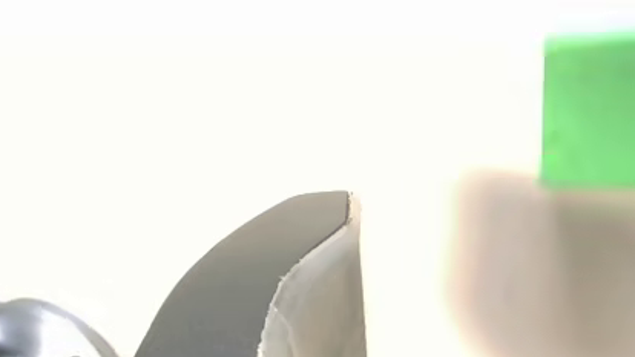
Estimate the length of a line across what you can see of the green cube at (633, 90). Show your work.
Real span ≈ 3.9 cm
Opposite edges: (632, 187), (634, 30)
Span in pixels = √((634 - 632)² + (187 - 30)²) = 157 px
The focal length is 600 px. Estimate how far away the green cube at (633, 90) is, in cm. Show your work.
Depth = focal length · real span / span in pixels = 600 · 3.9 / 157 = 14.9 cm
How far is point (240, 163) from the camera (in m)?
0.242
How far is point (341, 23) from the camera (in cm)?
20.3
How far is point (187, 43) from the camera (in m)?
0.226
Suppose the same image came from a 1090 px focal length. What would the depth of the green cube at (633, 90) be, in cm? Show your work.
Depth = focal length · real span / span in pixels = 1090 · 3.9 / 157 = 27.1 cm
